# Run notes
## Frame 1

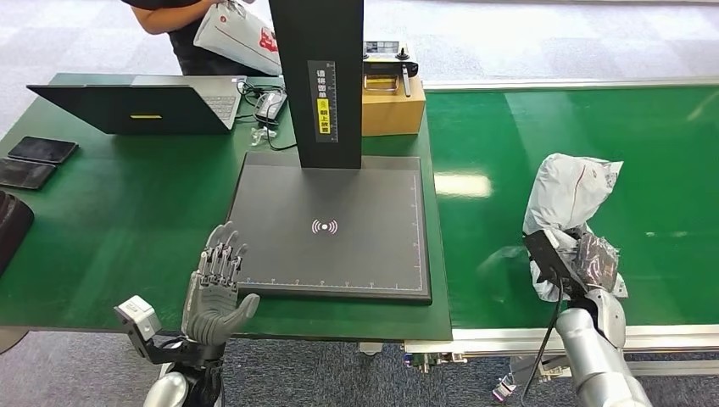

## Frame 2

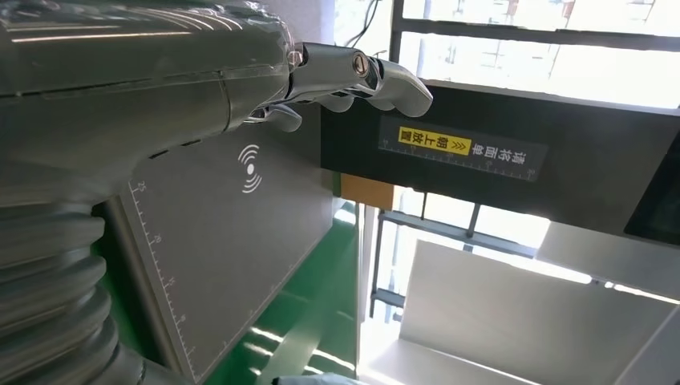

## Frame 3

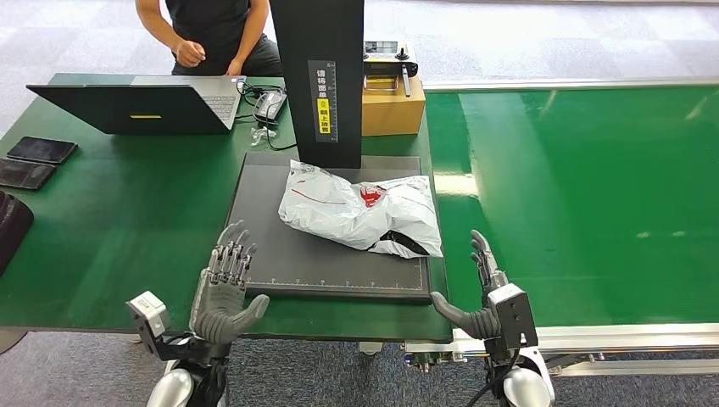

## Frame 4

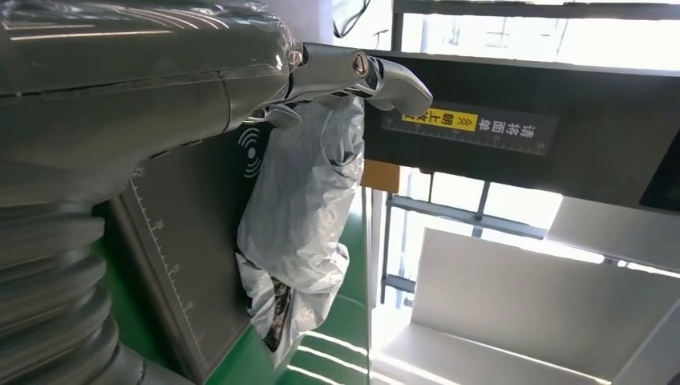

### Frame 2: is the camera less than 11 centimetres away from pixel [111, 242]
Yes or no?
No

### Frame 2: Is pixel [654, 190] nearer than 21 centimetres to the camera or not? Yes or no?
No

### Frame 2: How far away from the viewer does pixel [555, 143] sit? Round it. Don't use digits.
Forty centimetres

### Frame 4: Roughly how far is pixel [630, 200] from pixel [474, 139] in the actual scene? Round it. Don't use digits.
Nineteen centimetres

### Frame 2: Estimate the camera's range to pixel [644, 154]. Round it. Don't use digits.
Thirty-seven centimetres

